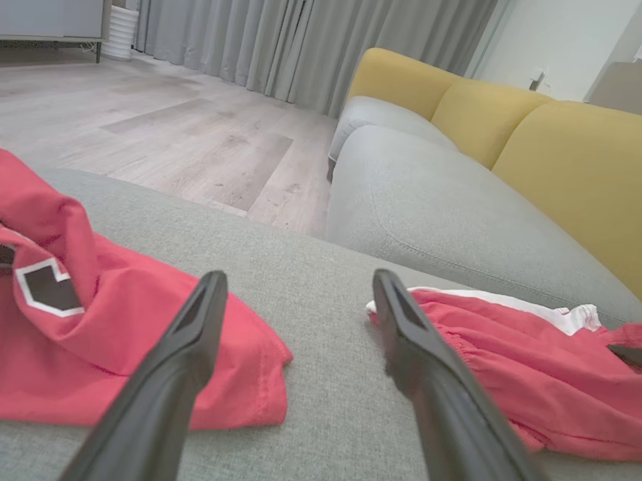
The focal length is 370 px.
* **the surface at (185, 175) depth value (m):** 1.32
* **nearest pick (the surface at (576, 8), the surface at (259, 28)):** surface at (576, 8)
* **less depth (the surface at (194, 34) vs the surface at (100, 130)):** surface at (100, 130)
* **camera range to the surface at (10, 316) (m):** 0.15
